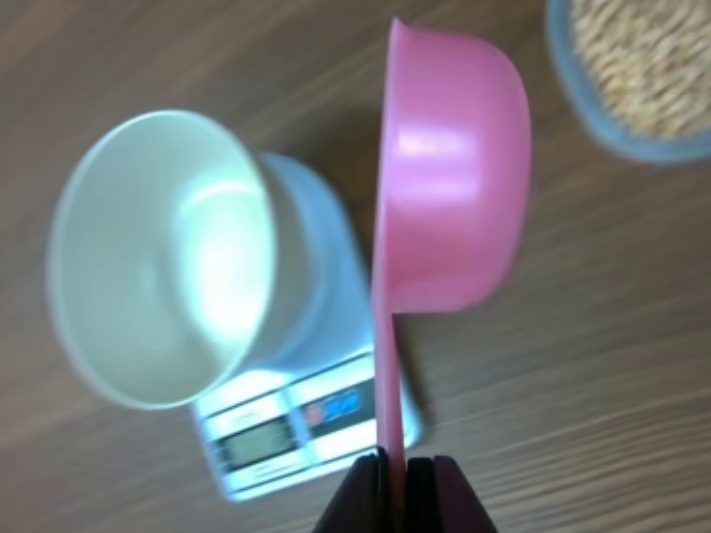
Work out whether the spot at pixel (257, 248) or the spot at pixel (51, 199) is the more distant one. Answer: the spot at pixel (51, 199)
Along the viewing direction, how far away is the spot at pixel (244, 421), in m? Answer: 0.426 m
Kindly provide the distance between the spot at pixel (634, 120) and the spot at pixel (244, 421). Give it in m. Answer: 0.304 m
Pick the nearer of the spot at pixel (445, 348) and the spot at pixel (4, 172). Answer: the spot at pixel (445, 348)
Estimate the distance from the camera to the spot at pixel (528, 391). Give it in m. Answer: 0.352 m
